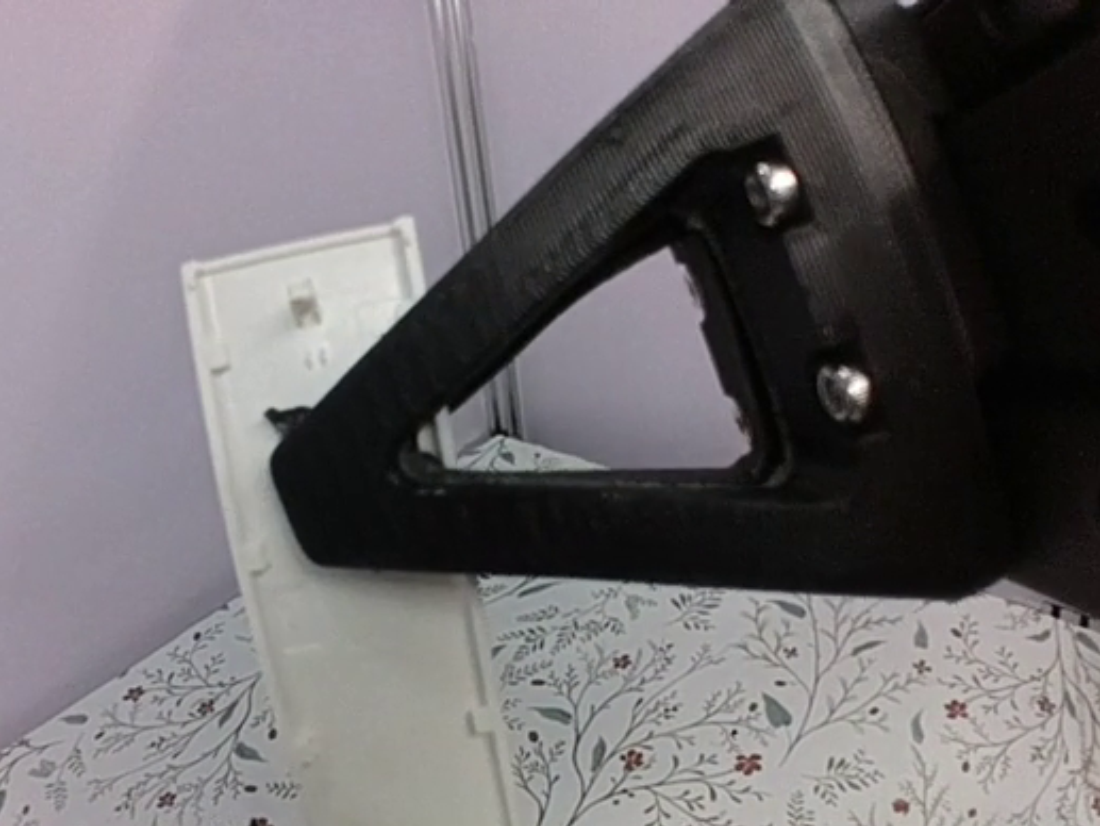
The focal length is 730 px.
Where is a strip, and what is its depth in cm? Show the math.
Position in the image: (364, 703)
Opposite edges: (259, 658), (481, 618)
Span in pixels = sqrt((481 - 259)^2 + (658 - 618)^2) = 226 px
Real span: about 2.9 cm
Depth = focal length * real span / span in pixels = 730 * 2.9 / 226 = 9.4 cm
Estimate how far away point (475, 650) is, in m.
0.09
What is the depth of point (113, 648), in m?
0.58
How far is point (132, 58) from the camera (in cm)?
45.0
